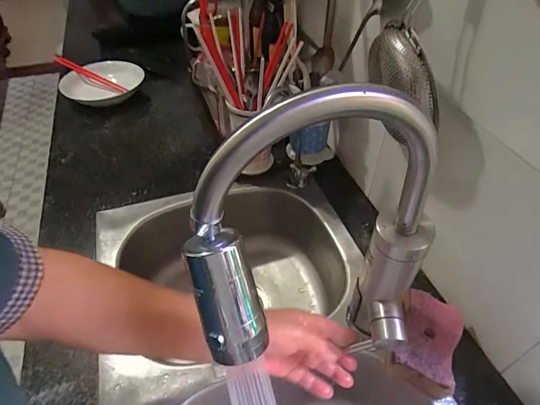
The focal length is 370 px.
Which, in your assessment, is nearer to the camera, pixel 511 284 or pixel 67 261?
pixel 67 261

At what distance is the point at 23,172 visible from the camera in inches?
78.20

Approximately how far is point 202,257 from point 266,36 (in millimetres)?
671

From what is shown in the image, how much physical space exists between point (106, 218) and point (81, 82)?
0.551 meters

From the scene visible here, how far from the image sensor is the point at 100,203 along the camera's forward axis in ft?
2.283

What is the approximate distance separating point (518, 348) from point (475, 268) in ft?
0.337

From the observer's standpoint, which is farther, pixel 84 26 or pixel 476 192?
pixel 84 26

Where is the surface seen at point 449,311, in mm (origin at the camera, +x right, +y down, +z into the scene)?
(233, 142, 479)

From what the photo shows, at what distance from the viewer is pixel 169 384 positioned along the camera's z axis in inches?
17.85

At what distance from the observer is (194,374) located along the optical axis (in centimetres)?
45.9

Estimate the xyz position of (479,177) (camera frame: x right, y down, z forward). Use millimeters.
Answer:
(252, -30, 446)

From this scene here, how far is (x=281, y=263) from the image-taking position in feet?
2.487

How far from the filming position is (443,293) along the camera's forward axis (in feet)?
1.725

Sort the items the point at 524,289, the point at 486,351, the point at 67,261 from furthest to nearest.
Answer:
the point at 486,351, the point at 524,289, the point at 67,261

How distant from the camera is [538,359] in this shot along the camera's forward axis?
428mm

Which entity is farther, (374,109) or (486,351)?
(486,351)

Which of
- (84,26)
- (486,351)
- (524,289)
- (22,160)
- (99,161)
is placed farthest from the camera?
(22,160)

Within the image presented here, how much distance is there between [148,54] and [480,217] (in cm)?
126.5

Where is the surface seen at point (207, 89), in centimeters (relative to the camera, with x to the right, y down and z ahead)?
(-15.6, -28.4, 92.7)

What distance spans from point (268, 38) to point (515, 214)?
23.31 inches

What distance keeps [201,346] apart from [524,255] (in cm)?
37.9

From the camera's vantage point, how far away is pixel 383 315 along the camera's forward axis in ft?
1.363

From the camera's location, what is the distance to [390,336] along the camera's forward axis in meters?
0.402
